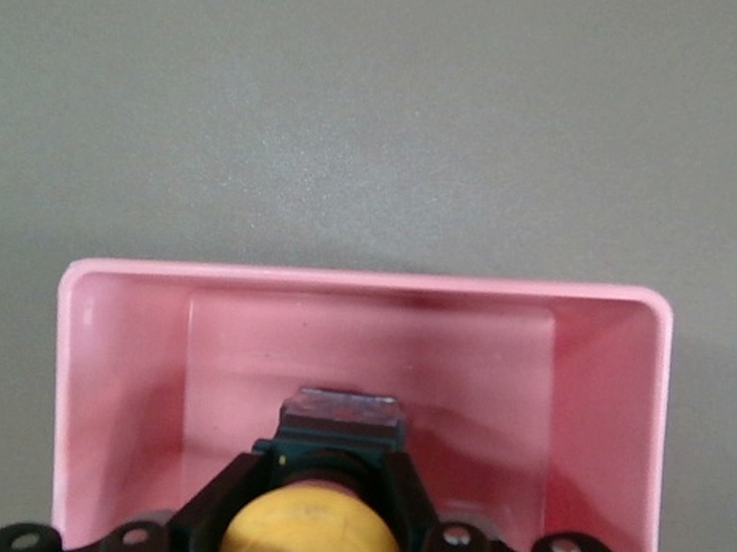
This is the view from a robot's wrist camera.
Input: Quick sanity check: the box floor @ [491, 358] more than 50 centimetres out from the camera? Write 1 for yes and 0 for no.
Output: 0
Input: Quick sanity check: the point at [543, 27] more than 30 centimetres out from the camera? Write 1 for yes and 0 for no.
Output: 0
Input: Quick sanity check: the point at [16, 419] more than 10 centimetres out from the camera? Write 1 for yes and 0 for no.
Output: 1
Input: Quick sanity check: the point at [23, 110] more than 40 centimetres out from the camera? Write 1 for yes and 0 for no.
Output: 0
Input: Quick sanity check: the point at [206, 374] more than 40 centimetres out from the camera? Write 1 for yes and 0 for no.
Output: 0
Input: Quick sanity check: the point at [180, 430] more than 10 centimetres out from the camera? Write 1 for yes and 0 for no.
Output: 1
